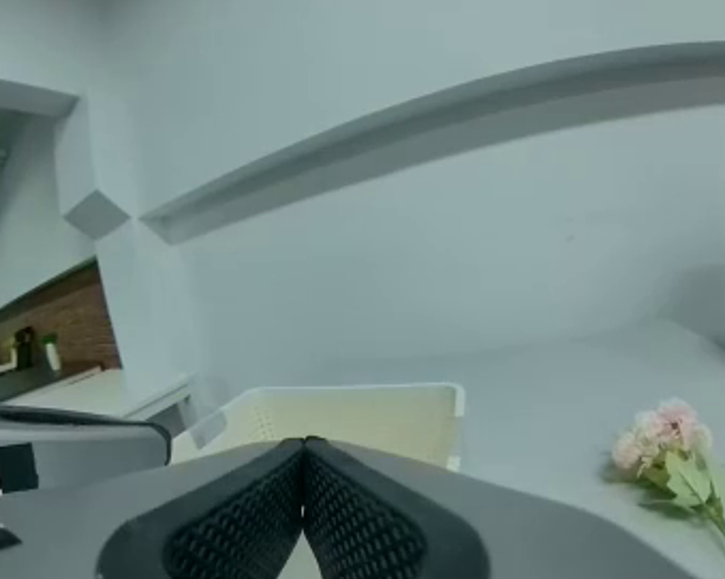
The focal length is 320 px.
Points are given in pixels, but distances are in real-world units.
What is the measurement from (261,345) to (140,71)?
1.393m

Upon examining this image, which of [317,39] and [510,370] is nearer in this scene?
[510,370]

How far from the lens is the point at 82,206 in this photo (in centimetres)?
110.3

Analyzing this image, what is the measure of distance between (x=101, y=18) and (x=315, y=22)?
1414mm

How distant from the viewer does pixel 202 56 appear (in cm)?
99.1

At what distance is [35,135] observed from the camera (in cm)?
155.8

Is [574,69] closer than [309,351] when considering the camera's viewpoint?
Yes

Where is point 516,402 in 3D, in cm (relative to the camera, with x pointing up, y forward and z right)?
(-21.7, 59.8, 29.9)

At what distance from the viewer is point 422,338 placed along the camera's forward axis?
1.083 meters

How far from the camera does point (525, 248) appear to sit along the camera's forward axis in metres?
0.948

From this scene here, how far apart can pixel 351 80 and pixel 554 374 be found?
3.119 feet

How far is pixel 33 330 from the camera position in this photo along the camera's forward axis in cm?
209.7

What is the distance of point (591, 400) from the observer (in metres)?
0.531

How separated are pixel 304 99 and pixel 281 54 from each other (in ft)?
0.680

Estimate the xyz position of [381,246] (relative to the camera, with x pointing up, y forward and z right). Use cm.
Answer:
(14.1, 107.1, 6.5)

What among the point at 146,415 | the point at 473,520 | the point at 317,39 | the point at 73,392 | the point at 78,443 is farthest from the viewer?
the point at 73,392

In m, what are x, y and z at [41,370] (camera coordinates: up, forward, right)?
(-0.700, 1.783, -2.487)

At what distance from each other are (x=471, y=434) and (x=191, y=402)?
117.0 cm

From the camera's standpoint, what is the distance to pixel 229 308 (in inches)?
50.92

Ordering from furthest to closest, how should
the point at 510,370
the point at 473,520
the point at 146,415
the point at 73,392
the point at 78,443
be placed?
the point at 73,392 → the point at 146,415 → the point at 510,370 → the point at 78,443 → the point at 473,520

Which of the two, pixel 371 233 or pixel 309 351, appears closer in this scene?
pixel 371 233

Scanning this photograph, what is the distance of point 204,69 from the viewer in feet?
3.276

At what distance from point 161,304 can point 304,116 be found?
1021 mm
